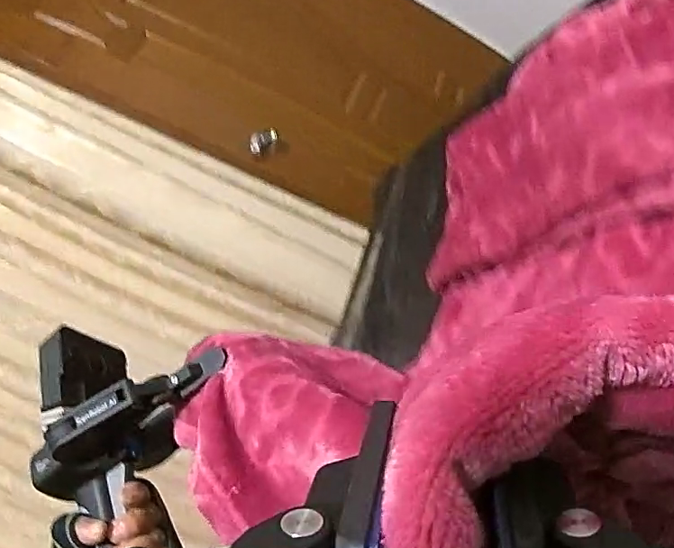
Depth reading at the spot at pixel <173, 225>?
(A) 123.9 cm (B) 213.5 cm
A
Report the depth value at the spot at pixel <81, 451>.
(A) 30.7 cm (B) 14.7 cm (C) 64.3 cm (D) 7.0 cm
A
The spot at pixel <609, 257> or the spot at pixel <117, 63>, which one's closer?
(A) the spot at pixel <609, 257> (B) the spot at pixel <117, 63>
A
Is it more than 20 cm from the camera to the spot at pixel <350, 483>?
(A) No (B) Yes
A
